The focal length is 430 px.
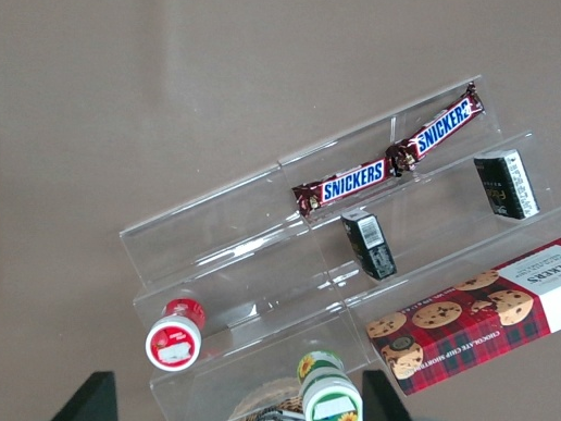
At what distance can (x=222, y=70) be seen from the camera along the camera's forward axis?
1.842 feet

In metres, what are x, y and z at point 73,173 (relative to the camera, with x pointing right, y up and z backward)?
(-0.268, 0.048, -0.557)

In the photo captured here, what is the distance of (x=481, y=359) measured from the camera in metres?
0.38

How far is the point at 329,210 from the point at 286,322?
156 millimetres

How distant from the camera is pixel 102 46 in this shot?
548 millimetres

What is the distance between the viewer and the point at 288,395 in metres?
0.51

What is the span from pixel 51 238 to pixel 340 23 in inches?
18.46

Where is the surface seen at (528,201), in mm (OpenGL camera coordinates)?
(263, 9, -467)

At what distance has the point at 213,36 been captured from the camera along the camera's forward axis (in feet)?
1.83

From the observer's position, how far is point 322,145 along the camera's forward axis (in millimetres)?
578

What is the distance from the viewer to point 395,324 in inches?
16.86

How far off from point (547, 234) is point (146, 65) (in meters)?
0.54

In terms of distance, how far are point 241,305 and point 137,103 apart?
300mm

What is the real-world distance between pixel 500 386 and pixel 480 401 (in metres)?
0.04

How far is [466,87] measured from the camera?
1.920 feet

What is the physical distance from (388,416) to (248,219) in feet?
1.56

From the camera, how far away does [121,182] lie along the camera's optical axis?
562 millimetres

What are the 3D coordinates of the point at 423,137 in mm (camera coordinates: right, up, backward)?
(170, 86, -521)
